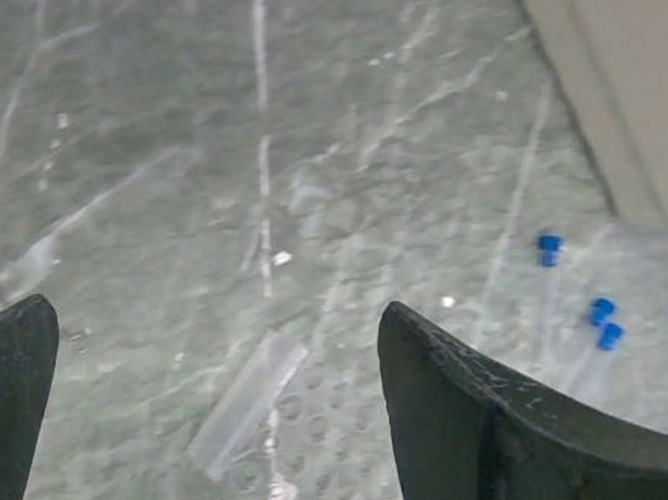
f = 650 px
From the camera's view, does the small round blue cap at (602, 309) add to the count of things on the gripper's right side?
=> yes
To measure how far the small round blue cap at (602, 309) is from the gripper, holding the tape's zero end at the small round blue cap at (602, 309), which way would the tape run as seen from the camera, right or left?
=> left
